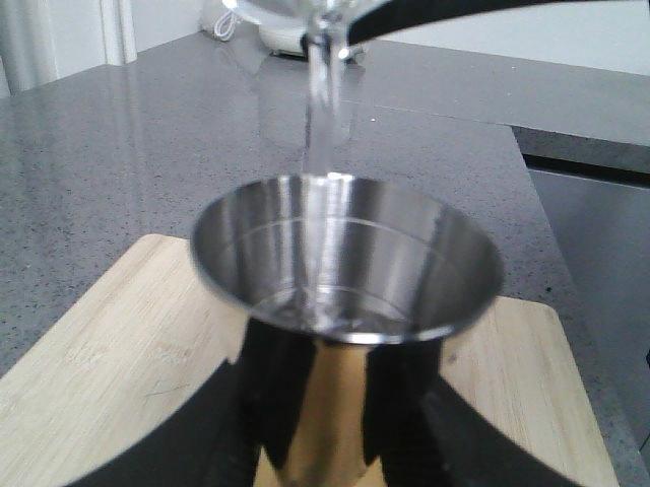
distance from the spot at pixel (526,284) to the spot at pixel (2,44)?
(a) 655 mm
(b) 1142 mm
(c) 1992 mm
(d) 3473 mm
=> a
Is the spot at pixel (368,451) at a shallower depth than the spot at pixel (568,293)?
(a) Yes
(b) No
=> a
Tell me the distance from the viewpoint to the spot at pixel (499,460).
(a) 119 mm
(b) 68 mm
=> b
Does the spot at pixel (2,44) sit beyond the 390 mm mark from the camera?
(a) Yes
(b) No
=> a
the camera and the spot at pixel (602,75) less than 2000 mm apart?
(a) Yes
(b) No
=> a
I need to know: is the spot at pixel (526,284) over 500 mm from the camera?
(a) No
(b) Yes
=> a
Let me know the depth of the spot at pixel (8,420).
(a) 143 mm
(b) 213 mm
=> b
